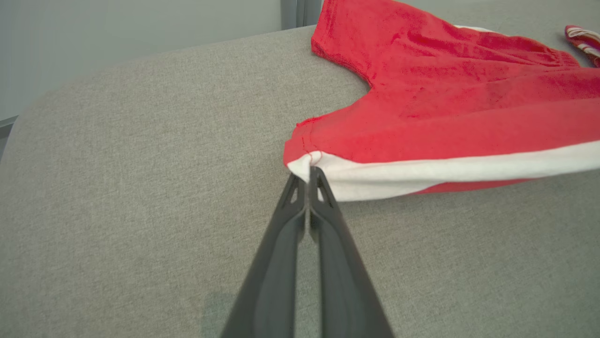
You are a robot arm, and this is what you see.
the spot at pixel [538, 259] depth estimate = 21.5 centimeters
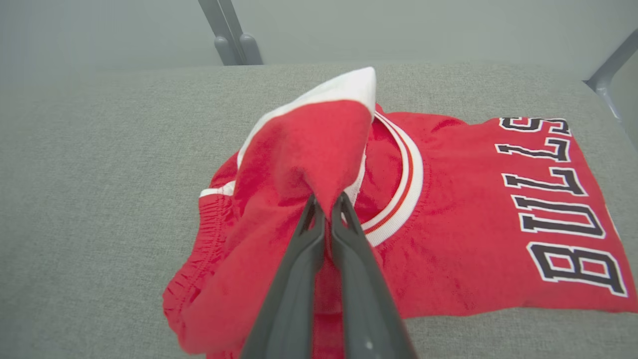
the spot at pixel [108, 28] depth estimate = 61.0 centimeters
